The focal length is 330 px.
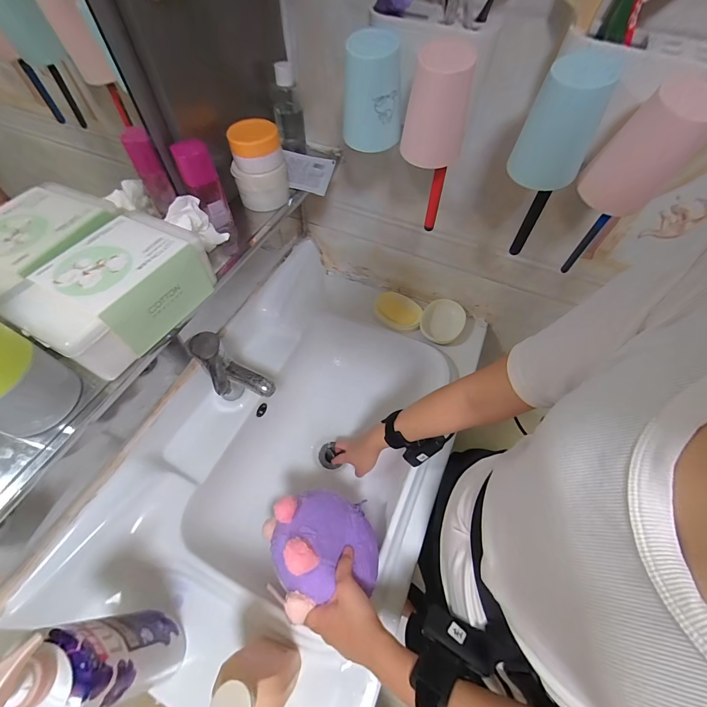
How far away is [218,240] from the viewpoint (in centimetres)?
44.4

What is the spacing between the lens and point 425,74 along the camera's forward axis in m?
0.367

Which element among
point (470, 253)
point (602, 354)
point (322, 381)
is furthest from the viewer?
point (322, 381)

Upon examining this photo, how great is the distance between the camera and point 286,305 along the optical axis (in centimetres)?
73.4

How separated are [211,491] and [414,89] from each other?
0.695m

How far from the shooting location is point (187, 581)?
0.478 meters

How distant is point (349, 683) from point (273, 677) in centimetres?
16.1

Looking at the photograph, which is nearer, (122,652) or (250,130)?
(122,652)

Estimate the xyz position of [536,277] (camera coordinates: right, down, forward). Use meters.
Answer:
(0.352, -0.146, 0.626)

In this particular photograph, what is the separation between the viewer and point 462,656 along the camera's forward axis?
1.070 ft

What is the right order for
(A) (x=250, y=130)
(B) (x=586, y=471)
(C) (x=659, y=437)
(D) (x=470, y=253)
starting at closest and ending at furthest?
(C) (x=659, y=437) → (B) (x=586, y=471) → (A) (x=250, y=130) → (D) (x=470, y=253)

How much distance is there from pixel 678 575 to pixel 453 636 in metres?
0.266

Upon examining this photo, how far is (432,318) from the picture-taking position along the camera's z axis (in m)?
0.729

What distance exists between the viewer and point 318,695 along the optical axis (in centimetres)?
42.0

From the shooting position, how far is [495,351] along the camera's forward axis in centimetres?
79.0

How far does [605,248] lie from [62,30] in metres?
0.928

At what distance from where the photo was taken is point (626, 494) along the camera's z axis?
18.5 cm

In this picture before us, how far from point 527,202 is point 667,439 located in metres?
0.478

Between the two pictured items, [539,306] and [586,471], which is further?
[539,306]

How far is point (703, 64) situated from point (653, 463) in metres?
0.408

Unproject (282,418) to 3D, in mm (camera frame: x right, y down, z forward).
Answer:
(-156, 144, 719)

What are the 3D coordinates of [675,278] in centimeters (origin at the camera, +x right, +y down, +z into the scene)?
(20.3, -4.8, 20.6)

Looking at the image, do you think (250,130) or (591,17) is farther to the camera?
(250,130)
